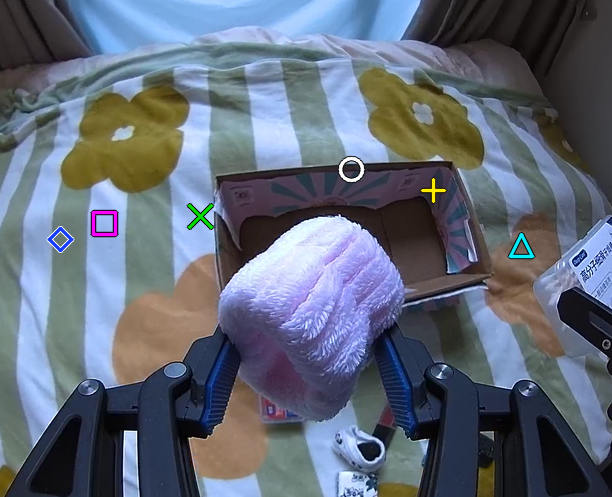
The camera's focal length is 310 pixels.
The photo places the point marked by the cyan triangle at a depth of 459 mm.
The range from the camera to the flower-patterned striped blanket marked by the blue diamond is 359 mm.
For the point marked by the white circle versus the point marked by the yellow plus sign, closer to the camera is the point marked by the white circle.
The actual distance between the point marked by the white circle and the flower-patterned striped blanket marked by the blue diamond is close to 440 mm.
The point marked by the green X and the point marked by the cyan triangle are 547 mm apart.
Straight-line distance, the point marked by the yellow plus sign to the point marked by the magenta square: 496 mm.
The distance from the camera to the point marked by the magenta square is 382 mm.
